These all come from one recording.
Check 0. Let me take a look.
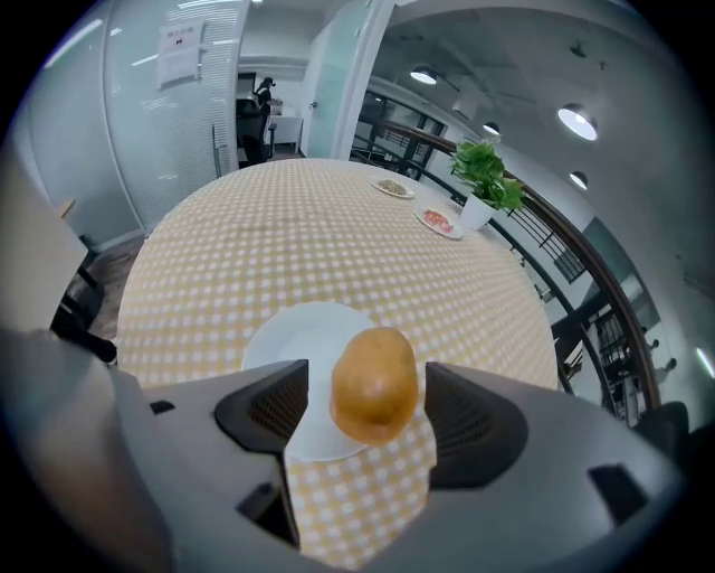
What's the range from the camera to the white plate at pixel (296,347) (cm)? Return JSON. {"value_cm": 16.3}
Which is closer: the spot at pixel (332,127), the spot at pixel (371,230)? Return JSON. {"value": "spot at pixel (371,230)"}
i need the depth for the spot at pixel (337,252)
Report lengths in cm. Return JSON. {"value_cm": 26.8}
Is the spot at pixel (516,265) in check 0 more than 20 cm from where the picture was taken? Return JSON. {"value": true}
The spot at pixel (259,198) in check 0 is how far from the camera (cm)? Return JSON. {"value_cm": 31.6}
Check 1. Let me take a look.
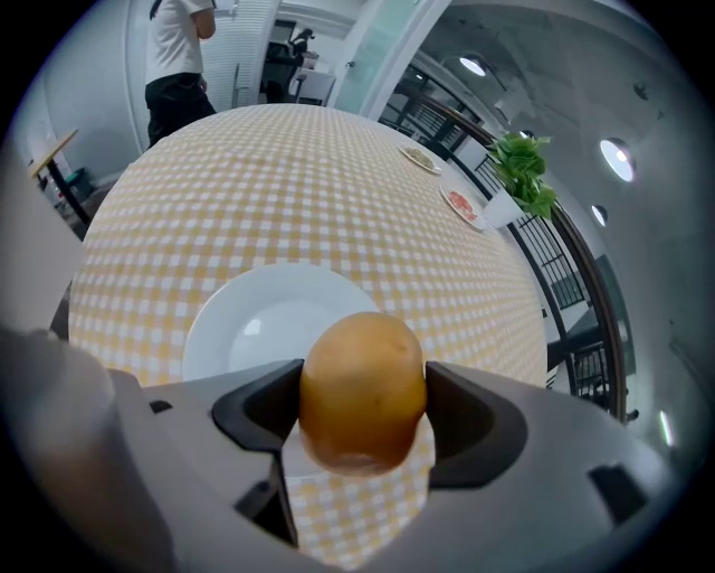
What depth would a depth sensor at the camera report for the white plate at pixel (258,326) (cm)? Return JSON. {"value_cm": 10.9}
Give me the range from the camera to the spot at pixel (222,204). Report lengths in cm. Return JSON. {"value_cm": 13.8}
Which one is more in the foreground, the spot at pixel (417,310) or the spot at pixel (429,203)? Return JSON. {"value": "spot at pixel (417,310)"}
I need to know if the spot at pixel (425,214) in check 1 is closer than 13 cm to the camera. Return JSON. {"value": false}
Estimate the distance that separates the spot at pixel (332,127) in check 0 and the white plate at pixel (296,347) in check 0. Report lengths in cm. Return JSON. {"value_cm": 191.6}
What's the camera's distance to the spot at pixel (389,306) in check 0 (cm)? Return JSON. {"value_cm": 22.8}
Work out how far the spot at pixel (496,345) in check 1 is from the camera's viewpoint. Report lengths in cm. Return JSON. {"value_cm": 20.4}
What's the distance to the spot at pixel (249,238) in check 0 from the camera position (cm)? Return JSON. {"value_cm": 24.0}
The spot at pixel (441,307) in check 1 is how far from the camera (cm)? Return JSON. {"value_cm": 18.9}
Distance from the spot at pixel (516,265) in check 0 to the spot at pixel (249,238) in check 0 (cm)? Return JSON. {"value_cm": 74.4}
